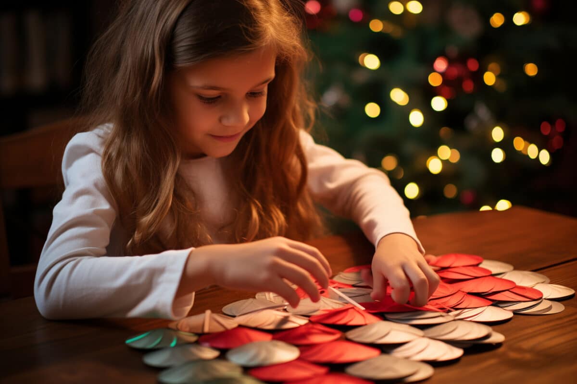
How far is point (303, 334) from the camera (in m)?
0.76
